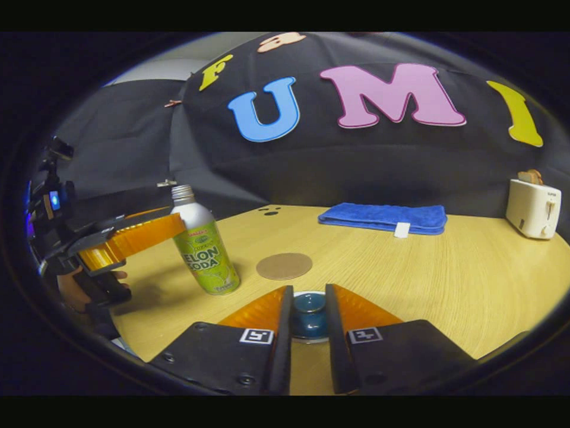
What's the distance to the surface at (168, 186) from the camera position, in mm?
around 653 mm
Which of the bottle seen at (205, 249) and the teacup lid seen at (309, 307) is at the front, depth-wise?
the teacup lid
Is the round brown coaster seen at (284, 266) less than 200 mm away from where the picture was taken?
no
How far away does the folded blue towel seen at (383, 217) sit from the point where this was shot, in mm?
around 410 mm
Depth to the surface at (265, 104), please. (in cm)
around 52 cm
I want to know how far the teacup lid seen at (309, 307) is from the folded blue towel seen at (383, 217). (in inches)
around 15 in
